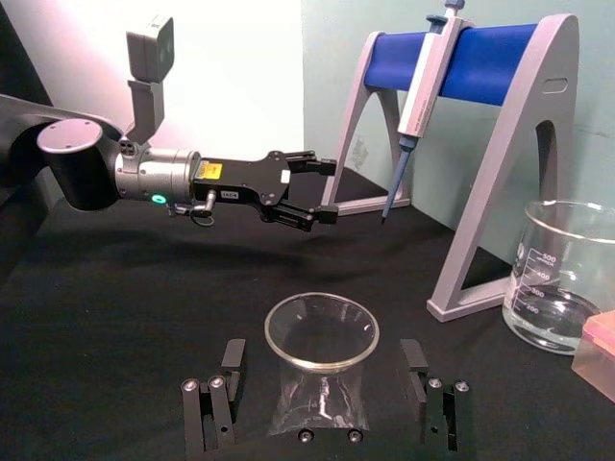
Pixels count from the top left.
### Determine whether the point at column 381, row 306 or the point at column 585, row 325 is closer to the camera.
point at column 585, row 325

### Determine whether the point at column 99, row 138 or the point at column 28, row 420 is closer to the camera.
point at column 28, row 420

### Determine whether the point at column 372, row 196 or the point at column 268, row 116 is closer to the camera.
point at column 372, row 196

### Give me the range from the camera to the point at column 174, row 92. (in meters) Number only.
0.980

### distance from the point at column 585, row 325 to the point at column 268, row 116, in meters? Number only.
0.933

